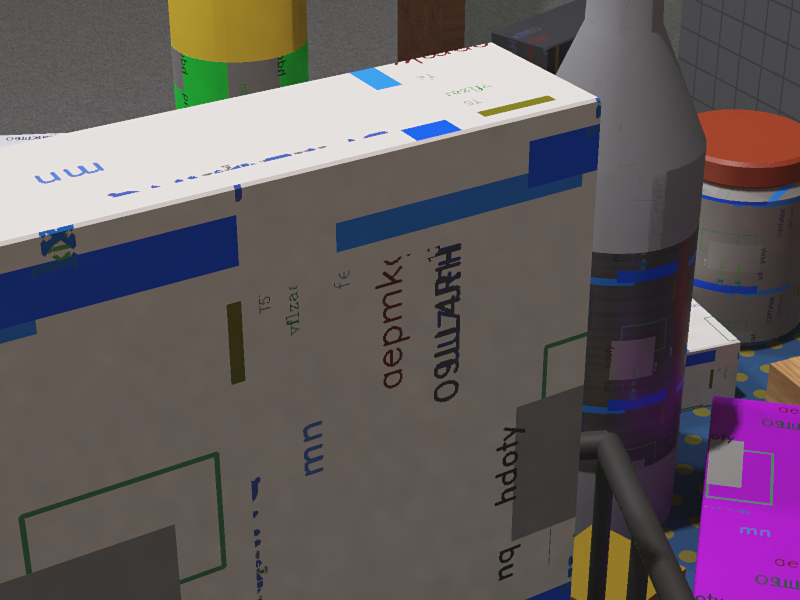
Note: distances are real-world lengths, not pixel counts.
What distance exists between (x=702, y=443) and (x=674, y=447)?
78mm

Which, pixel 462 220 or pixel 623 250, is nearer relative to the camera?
pixel 462 220

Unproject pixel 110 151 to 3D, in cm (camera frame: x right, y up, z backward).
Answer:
(-7.3, 3.8, -40.6)

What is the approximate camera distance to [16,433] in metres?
0.38

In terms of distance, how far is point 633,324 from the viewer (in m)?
0.68

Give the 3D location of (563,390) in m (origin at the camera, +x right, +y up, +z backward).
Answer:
(0.049, -0.027, -0.478)

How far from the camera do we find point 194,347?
40.1 cm

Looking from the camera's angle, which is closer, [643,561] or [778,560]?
[643,561]

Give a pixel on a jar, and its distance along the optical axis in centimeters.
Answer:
(750, 224), 85.0 centimeters

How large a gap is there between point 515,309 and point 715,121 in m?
0.47

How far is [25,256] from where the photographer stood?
36.5cm

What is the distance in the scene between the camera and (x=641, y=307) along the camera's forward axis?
26.64 inches

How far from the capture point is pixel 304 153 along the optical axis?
0.41 metres

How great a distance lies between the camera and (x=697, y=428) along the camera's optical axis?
82.0cm

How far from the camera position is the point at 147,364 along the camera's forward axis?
395 mm

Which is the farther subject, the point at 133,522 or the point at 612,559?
the point at 612,559

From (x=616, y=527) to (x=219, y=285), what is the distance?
1.245 ft

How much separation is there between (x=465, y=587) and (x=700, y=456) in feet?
1.09
